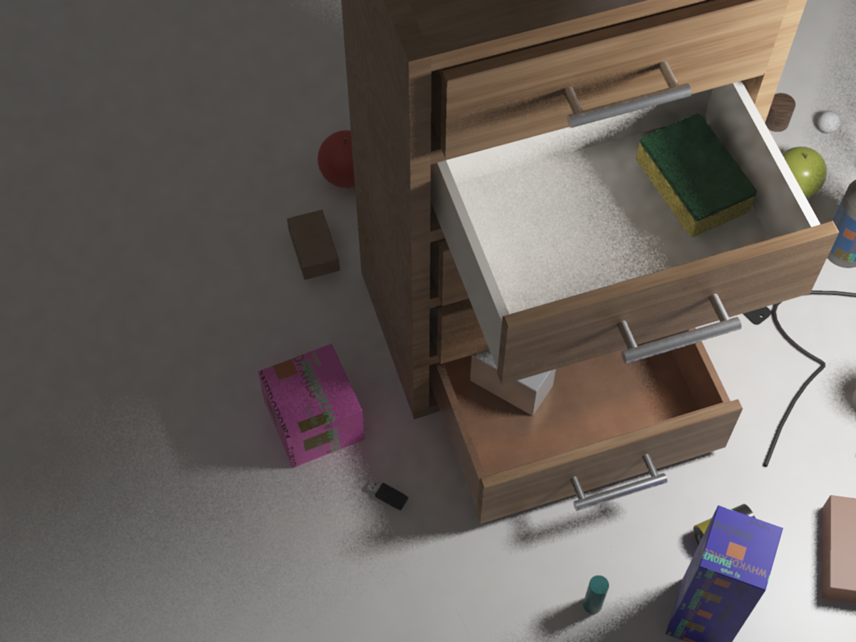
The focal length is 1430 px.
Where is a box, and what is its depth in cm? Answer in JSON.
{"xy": [313, 245], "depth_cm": 170.3}
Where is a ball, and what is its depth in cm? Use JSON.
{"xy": [829, 122], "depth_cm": 179.6}
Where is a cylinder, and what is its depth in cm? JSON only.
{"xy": [595, 594], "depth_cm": 145.7}
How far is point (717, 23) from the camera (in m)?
1.137
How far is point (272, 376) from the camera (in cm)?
156.1
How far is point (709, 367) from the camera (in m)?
1.542
